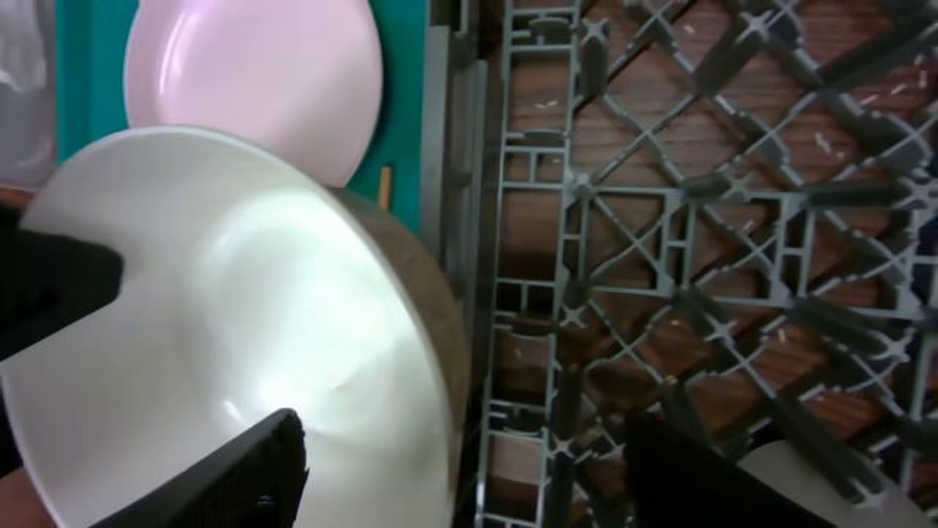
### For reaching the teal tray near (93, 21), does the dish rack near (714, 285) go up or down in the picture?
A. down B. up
B

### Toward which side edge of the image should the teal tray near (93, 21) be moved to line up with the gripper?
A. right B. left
A

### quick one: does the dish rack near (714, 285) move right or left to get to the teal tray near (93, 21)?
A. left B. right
A

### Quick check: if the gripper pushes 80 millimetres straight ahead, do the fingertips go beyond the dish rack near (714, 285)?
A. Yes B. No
B

